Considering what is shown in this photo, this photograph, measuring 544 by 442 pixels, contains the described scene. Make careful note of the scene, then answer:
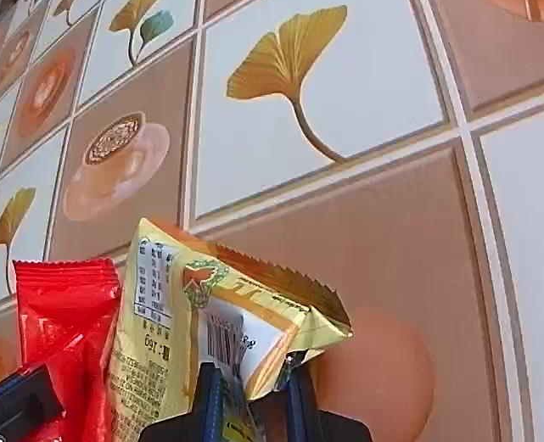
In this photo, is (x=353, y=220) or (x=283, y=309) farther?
(x=353, y=220)

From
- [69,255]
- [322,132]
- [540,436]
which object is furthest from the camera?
[69,255]

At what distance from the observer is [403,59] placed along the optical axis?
0.136 metres

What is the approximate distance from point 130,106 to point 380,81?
0.125 metres

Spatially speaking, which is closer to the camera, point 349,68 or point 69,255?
point 349,68

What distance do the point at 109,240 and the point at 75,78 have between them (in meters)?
0.134

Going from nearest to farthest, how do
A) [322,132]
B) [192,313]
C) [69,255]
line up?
[192,313] → [322,132] → [69,255]

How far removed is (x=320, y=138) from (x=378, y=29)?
3.9cm

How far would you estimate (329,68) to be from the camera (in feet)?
0.501

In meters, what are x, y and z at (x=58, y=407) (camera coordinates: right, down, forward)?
(-0.069, 0.059, 0.150)

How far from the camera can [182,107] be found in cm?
19.5

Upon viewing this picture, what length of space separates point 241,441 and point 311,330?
1.30 inches

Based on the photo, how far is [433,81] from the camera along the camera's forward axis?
0.127m

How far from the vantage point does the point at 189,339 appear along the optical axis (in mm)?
108

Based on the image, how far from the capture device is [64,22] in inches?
13.44

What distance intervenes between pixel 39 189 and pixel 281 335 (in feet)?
0.671

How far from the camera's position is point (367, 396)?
0.109m

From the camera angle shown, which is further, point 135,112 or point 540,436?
point 135,112

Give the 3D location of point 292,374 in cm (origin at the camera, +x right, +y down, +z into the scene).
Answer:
(0.4, 3.0, 9.9)

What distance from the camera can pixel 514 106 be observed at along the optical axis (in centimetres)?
11.0

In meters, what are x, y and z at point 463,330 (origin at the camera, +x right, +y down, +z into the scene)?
(0.040, 0.022, 0.101)

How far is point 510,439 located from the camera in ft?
0.283

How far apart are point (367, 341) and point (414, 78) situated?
0.227ft
